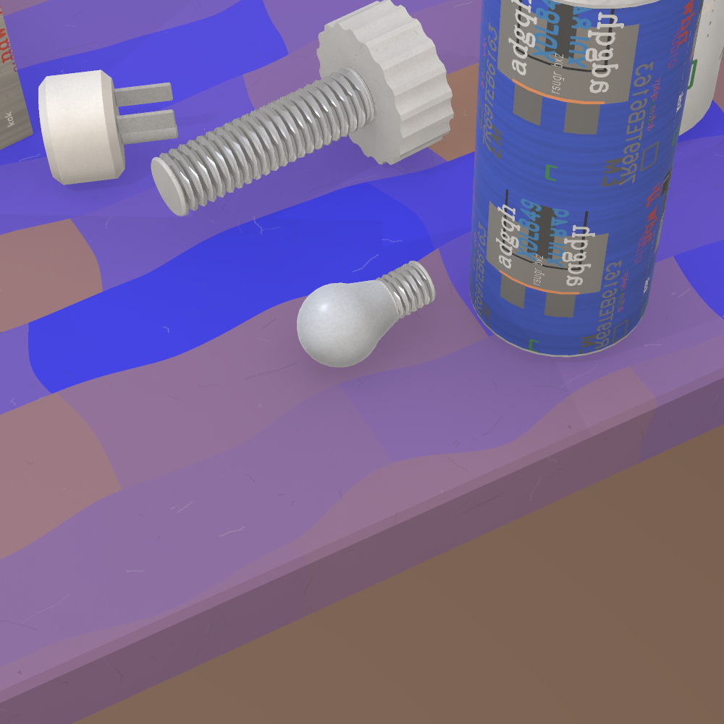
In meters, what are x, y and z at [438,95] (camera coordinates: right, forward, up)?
(0.023, 0.473, 0.081)

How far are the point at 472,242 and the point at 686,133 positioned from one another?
0.350 ft

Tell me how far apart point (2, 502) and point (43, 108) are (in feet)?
0.42

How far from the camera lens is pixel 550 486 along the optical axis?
0.44 meters

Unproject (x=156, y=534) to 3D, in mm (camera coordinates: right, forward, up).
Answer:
(-55, 415, -46)

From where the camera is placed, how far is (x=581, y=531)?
114.4 cm

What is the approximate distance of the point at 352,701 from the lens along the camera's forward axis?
1.06m

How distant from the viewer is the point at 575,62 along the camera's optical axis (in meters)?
0.36

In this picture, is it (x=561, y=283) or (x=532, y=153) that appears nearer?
(x=532, y=153)

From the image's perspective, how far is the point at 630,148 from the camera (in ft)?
1.26

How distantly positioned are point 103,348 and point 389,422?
0.289 feet

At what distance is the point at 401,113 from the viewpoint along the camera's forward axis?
1.536 feet

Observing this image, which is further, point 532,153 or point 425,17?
point 425,17

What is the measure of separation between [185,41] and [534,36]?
211 millimetres

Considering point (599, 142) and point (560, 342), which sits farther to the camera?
point (560, 342)

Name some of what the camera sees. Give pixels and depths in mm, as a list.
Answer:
- bolt (352, 95): 477 mm

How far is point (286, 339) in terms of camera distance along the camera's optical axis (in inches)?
17.96

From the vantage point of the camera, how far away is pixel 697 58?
0.47 meters
